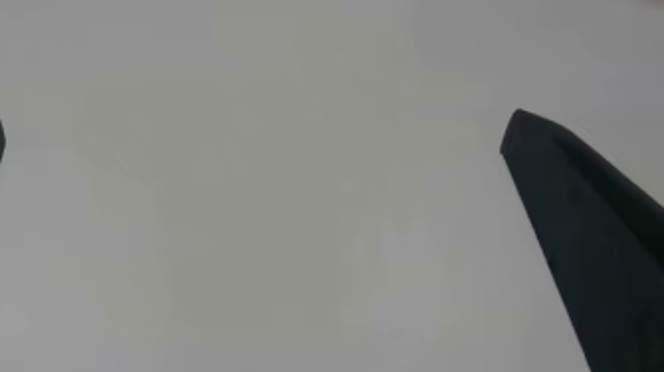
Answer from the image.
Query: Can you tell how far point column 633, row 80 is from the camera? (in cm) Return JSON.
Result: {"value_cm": 41.1}
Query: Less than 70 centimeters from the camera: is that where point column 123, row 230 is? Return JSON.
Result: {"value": true}
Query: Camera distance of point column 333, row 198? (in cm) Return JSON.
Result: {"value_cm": 31.1}
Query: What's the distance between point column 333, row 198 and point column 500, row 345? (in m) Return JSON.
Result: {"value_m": 0.095}
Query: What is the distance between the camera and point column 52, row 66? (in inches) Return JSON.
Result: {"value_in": 14.1}
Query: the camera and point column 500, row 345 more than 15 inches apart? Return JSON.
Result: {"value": false}
